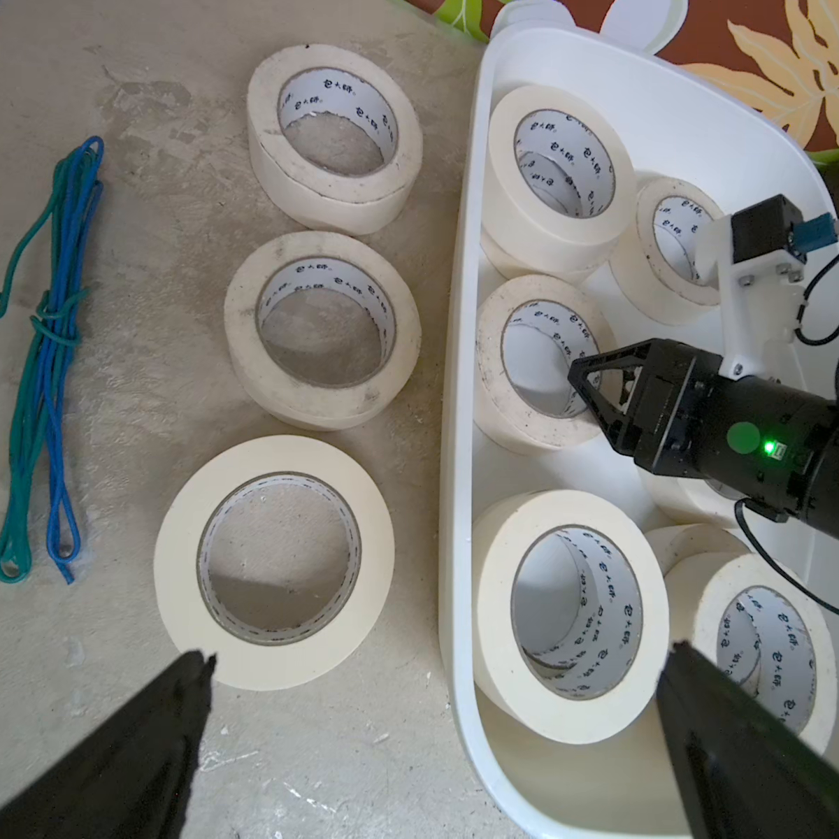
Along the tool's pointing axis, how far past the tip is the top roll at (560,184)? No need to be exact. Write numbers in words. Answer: three hundred fifty-five millimetres
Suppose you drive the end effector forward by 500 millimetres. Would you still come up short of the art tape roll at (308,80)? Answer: no
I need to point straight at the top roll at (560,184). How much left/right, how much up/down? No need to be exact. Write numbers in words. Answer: right: ninety-three millimetres, then up: seventy millimetres
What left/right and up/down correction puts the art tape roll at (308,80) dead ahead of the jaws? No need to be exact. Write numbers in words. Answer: left: ninety-four millimetres, then up: one hundred thirty-three millimetres
